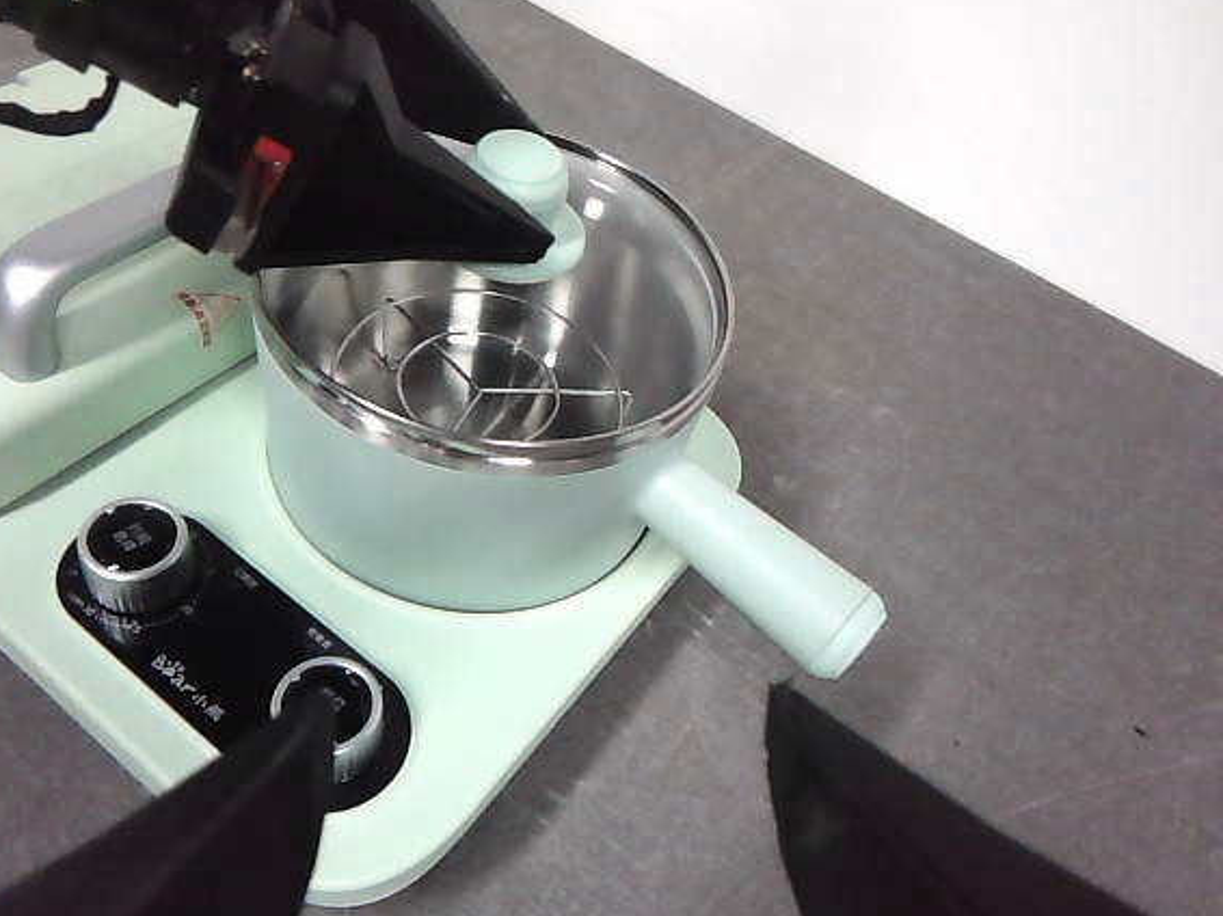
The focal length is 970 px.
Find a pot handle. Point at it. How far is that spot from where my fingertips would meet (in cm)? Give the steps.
Where the fingertips would meet: pixel (556, 721), depth ~ 12.3 cm
Pot handle: pixel (813, 608), depth ~ 29.1 cm
Ahead = object depth - fingertip depth = 29.1 - 12.3 = 16.8 cm
Right of the fingertips ~ 7.8 cm
Down from the fingertips ~ 0.7 cm
Straight-line distance = sqrt(ahead**2 + right**2 + down**2) = sqrt(16.8**2 + 7.8**2 + 0.7**2) = 18.5 cm
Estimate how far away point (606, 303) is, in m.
0.368
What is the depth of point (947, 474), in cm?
50.4
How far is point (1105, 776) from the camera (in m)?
0.408
